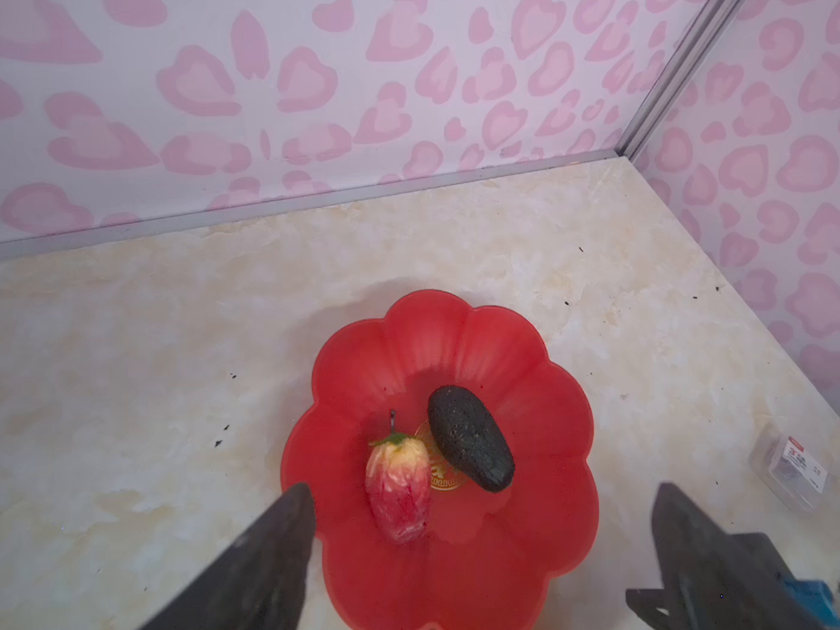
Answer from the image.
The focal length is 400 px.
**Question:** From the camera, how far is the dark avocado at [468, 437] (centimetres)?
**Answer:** 32.8

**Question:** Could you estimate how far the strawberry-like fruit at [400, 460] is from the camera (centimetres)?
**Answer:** 30.6

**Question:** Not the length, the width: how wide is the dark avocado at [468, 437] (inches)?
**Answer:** 1.9

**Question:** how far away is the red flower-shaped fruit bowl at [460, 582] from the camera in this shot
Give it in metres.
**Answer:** 0.297

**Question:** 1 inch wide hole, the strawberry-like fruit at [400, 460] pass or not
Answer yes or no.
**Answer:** no

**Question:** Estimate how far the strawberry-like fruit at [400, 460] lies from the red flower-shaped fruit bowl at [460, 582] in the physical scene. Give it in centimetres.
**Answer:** 9.3

